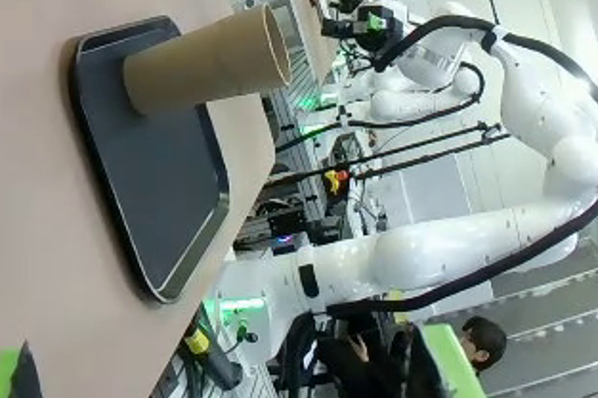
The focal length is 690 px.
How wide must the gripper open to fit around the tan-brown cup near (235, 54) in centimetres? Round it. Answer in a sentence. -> That'd be about 7 centimetres.
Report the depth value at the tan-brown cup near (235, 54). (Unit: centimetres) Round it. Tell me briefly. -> 65 centimetres.
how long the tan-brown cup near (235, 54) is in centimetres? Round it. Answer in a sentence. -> I'd say 16 centimetres.
